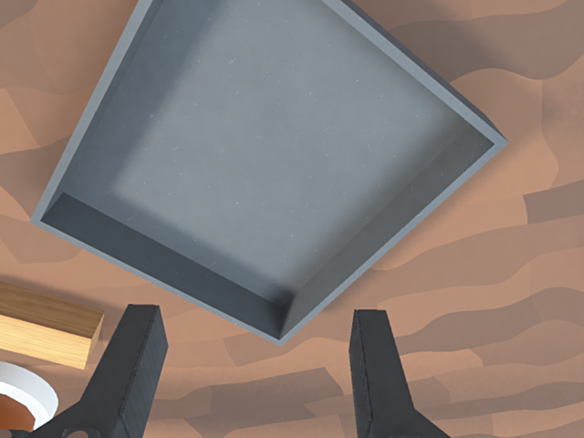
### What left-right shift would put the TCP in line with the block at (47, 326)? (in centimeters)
left: 15.6 centimeters

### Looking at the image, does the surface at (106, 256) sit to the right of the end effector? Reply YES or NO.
NO

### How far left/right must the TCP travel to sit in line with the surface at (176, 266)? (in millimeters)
left: 65 millimeters

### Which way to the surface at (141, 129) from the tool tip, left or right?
left

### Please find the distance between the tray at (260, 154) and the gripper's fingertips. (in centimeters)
approx. 14.4 centimeters

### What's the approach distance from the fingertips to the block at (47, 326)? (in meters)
approx. 0.118 meters

